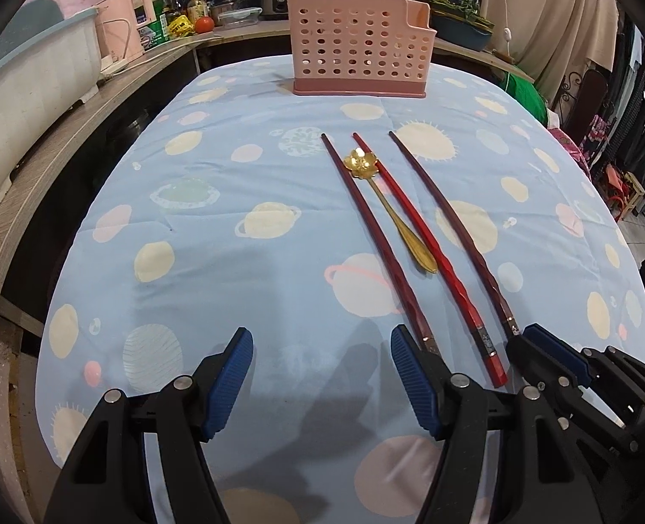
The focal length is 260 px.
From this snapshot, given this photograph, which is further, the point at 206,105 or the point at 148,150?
the point at 206,105

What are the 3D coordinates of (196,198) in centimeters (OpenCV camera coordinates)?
(-10.3, -5.2, 19.2)

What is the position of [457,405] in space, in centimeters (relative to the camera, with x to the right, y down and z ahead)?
(4.2, 4.5, 6.5)

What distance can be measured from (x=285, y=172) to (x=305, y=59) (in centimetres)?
18.4

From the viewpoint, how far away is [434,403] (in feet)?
0.224

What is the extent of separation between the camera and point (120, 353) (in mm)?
125

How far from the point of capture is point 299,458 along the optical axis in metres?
0.103

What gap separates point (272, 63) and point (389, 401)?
1.789ft

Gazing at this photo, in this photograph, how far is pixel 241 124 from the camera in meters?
0.251

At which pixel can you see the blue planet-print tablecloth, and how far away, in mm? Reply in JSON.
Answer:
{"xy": [217, 282], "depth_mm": 154}

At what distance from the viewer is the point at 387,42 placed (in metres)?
0.229

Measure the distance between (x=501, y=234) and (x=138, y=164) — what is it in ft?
1.191

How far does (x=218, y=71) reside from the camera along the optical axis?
390mm

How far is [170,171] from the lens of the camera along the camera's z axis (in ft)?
0.698

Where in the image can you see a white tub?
(29, 90)

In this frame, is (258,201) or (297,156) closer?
(258,201)

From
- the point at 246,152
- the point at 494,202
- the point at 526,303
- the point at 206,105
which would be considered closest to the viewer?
the point at 526,303

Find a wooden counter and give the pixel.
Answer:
(64, 153)

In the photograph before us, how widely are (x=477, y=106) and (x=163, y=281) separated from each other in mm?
458

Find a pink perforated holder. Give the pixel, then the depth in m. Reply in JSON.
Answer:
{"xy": [354, 47], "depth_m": 0.236}

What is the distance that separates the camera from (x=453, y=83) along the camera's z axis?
352mm
